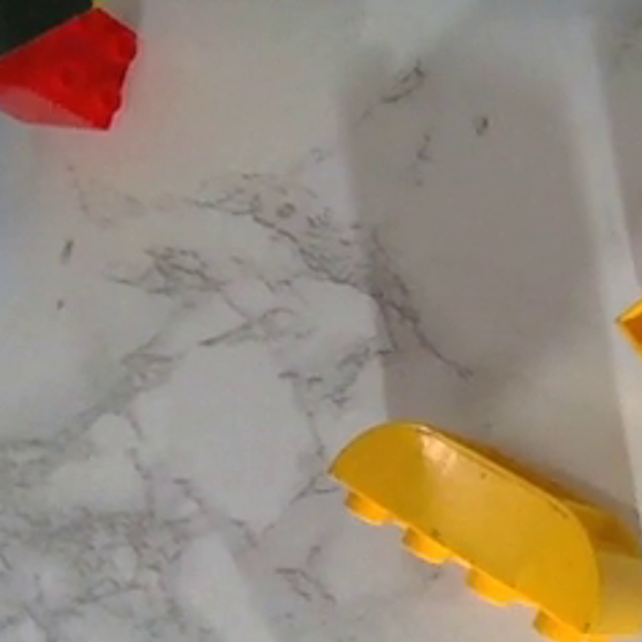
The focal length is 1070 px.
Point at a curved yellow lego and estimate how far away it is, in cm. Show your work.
Pixel: (488, 526)
Edge pixels: (468, 580), (536, 471)
Apparent size = √((536 − 468)² + (580 − 471)²) = 128 px
Actual size ≈ 2.4 cm
Distance = focal length × actual size ÷ apparent size = 1070 × 2.4 ÷ 128 = 20.1 cm
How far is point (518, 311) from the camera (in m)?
0.24
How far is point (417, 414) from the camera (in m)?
0.25
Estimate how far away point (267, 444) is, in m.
0.27
